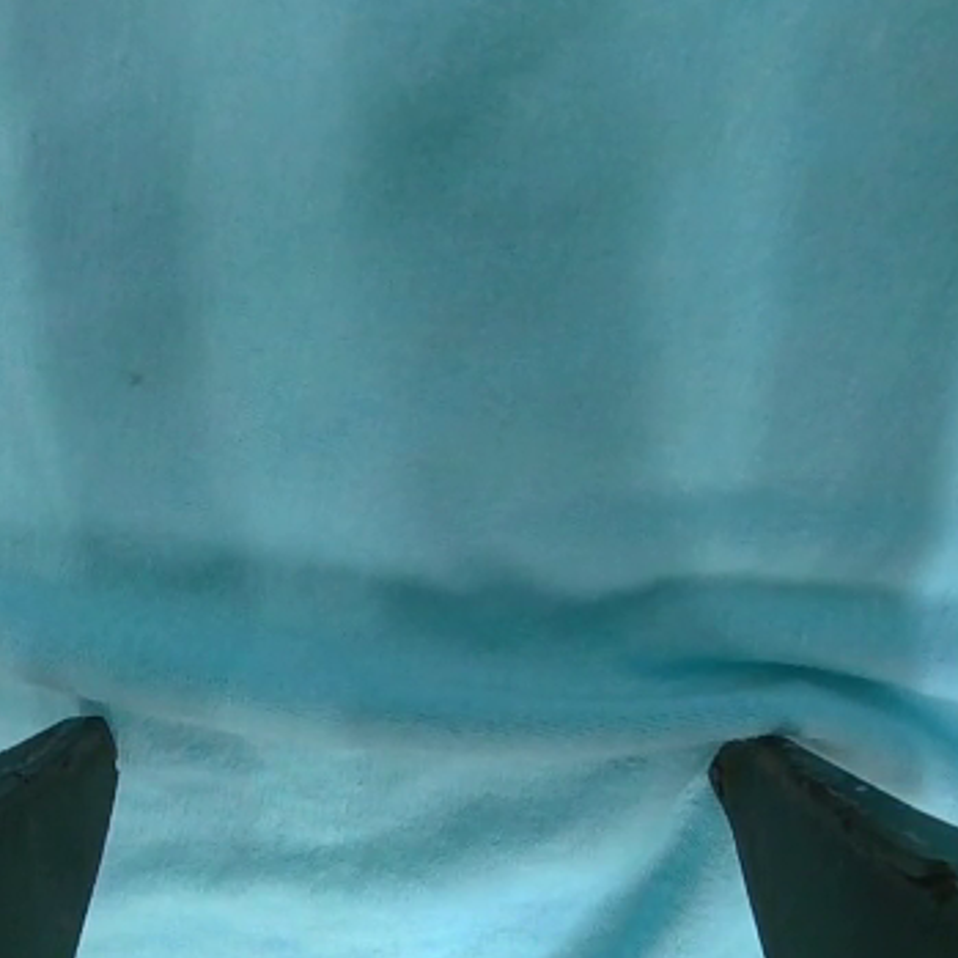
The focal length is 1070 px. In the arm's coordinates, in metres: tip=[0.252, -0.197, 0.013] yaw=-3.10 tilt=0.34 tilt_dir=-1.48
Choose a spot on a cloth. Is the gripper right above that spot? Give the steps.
Cloth: at (457, 388)
Where the gripper would land: (418, 755)
Error right in the picture ≈ 0.003 m
Error up in the picture ≈ 0.052 m
Picture right, in the arm's axes = (cos(yaw), sin(yaw)) = (cos(-3.10), sin(-3.10)) = (-0.999, -0.042)
Picture up, in the arm's axes = (-sin(yaw), cos(yaw)) = (0.042, -0.999)
Move = error right * picture right + error up * picture up = 0.003 * (-0.999, -0.042) + 0.052 * (0.042, -0.999) = (-0.001, -0.052) m
Goal = tip + move = (0.252, -0.197) + (-0.001, -0.052) = (0.251, -0.249) m
Length of the move = sqrt((-0.001)^2 + (-0.052)^2) = 0.052 m
Lined up (within 0.02 m)? 0.052 >= 0.02, so no
